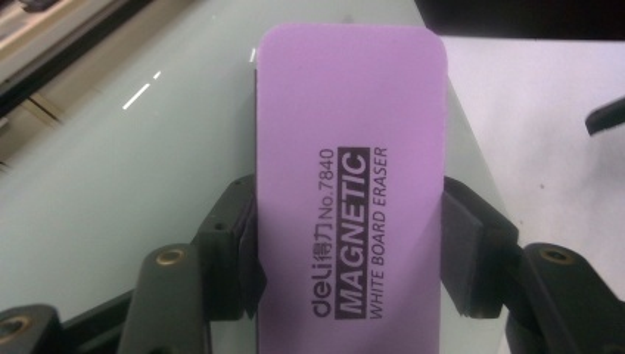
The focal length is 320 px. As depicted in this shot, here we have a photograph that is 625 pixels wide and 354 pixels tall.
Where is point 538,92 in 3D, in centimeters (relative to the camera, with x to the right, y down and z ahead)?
(27.3, -10.3, 38.4)

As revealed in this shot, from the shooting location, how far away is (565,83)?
38.0 cm

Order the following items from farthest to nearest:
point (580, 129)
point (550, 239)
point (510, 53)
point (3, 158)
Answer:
point (3, 158) → point (510, 53) → point (580, 129) → point (550, 239)

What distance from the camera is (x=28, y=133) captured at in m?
1.078

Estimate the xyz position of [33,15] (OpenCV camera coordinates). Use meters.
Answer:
(-0.961, -0.556, 1.094)

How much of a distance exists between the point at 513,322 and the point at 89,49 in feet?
3.437

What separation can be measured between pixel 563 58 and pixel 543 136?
138 millimetres

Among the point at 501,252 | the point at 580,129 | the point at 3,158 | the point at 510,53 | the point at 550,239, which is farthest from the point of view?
the point at 3,158

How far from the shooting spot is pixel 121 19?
874 millimetres

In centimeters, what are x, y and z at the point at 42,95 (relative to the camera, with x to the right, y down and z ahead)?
(-93.1, -28.3, 109.2)

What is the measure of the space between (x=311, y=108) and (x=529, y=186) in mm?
322

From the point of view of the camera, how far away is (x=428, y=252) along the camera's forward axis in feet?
0.286

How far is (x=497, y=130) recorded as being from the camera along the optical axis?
0.370 metres

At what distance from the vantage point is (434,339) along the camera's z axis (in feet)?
0.287

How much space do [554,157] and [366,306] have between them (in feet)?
1.133

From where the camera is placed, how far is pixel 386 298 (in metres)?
0.087

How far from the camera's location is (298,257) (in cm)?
8.6

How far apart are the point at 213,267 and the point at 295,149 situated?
0.035 meters

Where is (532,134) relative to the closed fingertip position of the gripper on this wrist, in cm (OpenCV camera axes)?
(23.5, -5.5, 24.0)

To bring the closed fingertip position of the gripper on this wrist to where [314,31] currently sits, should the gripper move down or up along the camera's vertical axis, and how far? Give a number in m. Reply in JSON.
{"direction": "up", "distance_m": 0.046}

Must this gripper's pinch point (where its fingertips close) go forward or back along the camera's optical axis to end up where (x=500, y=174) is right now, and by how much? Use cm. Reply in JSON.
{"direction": "forward", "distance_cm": 22.3}

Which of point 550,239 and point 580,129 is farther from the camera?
point 580,129

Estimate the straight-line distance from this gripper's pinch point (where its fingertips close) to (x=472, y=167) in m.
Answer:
0.126

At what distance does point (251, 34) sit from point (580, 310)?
0.118 meters

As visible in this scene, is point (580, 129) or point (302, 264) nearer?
point (302, 264)

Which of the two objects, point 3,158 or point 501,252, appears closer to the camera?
point 501,252

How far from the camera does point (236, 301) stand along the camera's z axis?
73 millimetres
